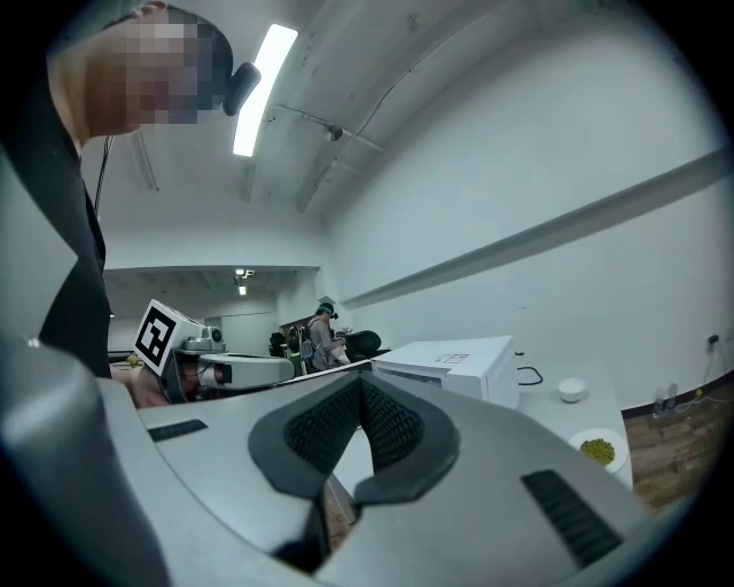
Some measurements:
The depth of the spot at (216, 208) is 2.07 m.
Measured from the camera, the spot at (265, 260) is 2.44 m away.
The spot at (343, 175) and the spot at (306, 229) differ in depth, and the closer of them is the spot at (343, 175).
